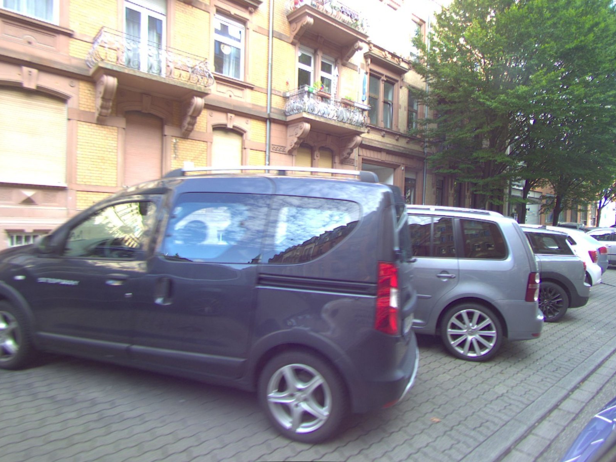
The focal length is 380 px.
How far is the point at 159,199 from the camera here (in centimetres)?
304

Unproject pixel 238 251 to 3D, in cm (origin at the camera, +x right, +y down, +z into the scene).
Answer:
(-50, 14, 276)

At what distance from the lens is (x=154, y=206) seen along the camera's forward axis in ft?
9.86

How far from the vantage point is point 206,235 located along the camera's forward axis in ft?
10.5

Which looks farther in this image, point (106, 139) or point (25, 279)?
point (106, 139)

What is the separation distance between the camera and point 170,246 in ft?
9.51

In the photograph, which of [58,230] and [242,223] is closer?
[242,223]

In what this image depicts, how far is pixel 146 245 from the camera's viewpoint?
9.65ft

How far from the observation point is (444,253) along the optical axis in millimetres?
4390

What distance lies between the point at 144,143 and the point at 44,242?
884cm

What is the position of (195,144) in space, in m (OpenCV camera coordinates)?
(-3.53, -2.61, 11.85)

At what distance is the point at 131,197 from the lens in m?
3.08

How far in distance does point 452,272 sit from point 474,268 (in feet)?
0.80

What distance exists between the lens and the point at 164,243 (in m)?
2.89

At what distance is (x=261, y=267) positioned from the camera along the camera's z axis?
14.0 feet

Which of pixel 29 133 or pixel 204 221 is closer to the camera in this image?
pixel 204 221

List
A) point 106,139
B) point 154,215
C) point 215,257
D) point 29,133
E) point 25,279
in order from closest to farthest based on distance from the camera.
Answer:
1. point 215,257
2. point 154,215
3. point 25,279
4. point 29,133
5. point 106,139

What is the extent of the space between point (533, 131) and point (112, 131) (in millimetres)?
15421

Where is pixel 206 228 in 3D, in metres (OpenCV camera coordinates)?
(-0.82, -0.02, 3.08)

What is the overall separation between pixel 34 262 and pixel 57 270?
230mm

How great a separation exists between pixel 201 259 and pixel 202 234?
0.28m

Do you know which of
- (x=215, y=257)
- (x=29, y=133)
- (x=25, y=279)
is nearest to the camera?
(x=215, y=257)

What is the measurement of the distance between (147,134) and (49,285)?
8.93 metres
